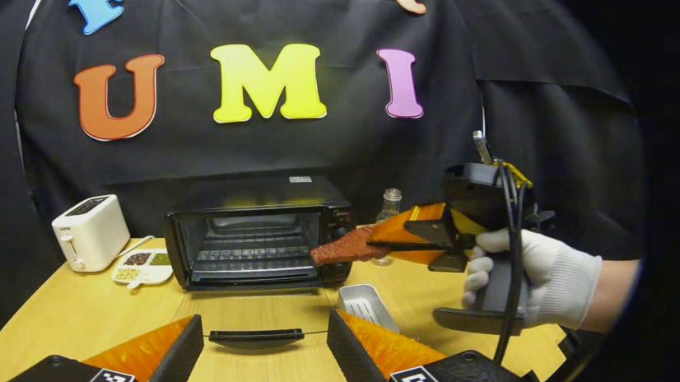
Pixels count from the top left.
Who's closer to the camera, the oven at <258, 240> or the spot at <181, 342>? Looking at the oven at <258, 240> and the spot at <181, 342>, the camera sits closer to the spot at <181, 342>.
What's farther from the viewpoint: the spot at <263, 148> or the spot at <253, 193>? Between the spot at <263, 148> and the spot at <253, 193>, the greater distance from the camera belongs to the spot at <263, 148>.
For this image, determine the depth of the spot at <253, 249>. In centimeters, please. The depth of the spot at <253, 249> is 50.3 cm.
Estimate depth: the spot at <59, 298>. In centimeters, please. The spot at <59, 298> has a depth from the camera of 24.7 cm.
